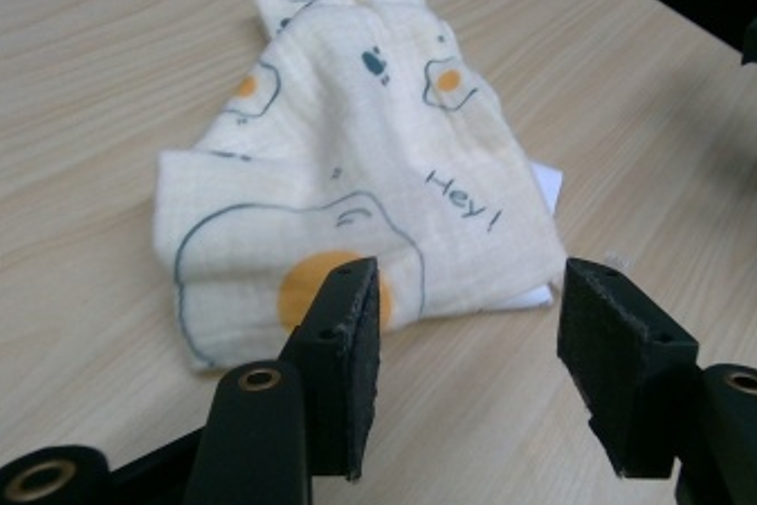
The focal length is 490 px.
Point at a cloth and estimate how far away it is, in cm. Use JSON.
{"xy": [369, 189], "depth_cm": 16.2}
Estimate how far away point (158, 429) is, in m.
0.138
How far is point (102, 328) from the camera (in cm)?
14.9
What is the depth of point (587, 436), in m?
0.169
